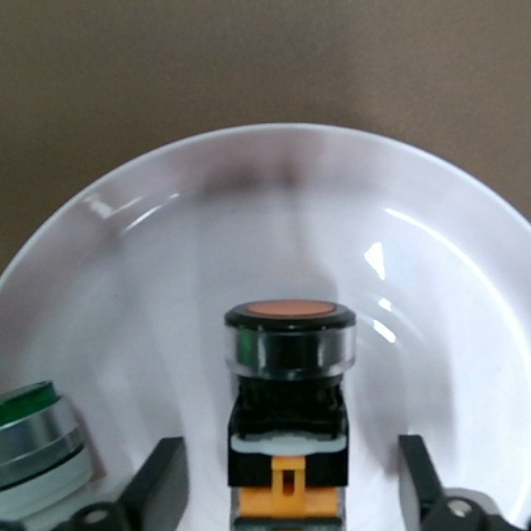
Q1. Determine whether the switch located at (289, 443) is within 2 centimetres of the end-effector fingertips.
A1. No.

